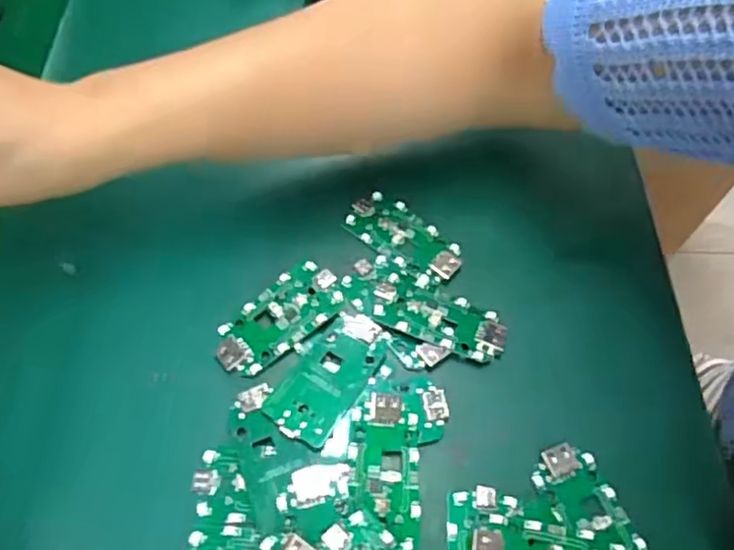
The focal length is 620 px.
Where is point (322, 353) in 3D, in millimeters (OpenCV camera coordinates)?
(-20, 36, 286)

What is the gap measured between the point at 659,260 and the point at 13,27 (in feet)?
4.83

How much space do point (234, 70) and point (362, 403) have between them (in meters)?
0.15

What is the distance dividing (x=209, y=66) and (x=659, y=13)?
0.568ft

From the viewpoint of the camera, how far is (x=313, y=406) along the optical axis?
268mm

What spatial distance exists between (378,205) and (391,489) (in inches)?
5.75

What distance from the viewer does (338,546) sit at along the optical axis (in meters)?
0.23

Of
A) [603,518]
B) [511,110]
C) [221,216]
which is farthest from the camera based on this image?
[221,216]

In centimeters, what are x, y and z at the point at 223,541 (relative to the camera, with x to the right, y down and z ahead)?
(-5.7, 10.7, 24.9)

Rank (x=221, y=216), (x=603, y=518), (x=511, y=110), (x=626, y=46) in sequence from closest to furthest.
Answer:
(x=626, y=46) < (x=603, y=518) < (x=511, y=110) < (x=221, y=216)

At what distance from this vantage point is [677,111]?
0.811ft

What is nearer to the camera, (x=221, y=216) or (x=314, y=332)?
(x=314, y=332)

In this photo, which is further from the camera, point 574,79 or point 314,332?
point 314,332

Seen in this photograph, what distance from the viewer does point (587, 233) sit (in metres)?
0.32

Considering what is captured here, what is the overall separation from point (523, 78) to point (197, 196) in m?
0.18

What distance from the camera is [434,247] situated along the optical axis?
1.054ft

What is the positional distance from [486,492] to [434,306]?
0.09 m

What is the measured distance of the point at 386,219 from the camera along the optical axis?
328mm

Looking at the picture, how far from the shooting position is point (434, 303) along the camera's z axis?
0.992ft

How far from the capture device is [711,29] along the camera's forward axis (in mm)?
214

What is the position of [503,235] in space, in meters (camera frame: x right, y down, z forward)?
(0.071, -0.021, 0.323)

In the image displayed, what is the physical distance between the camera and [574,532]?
0.829ft
